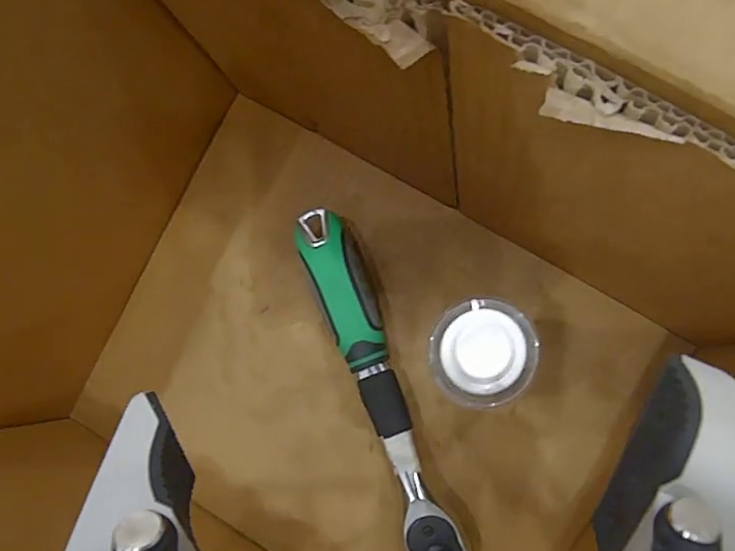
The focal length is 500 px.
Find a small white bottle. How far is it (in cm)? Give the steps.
Position in the image: (481, 345)
Opposite edges: (484, 297), (484, 408)
Size in pixels = 408 - 297 = 111 px
Real size ≈ 5.1 cm
Distance from the camera = focal length * real size / size in pixels = 500 * 5.1 / 111 = 23.0 cm
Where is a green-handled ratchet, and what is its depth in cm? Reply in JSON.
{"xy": [436, 546], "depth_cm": 24.6}
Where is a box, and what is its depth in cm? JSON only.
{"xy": [137, 46], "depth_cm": 20.7}
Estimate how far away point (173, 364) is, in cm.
28.6
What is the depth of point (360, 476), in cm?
27.6
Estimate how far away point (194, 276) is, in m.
0.284
